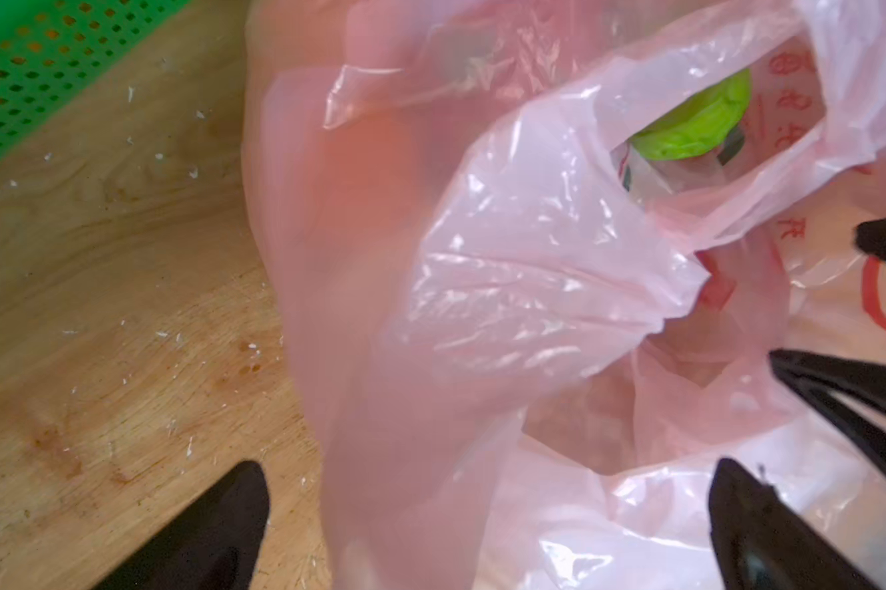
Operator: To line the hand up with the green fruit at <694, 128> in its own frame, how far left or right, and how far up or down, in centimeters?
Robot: Right by 9.5 centimeters; up by 3.6 centimeters
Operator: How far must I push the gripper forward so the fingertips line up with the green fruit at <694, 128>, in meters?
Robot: 0.132 meters
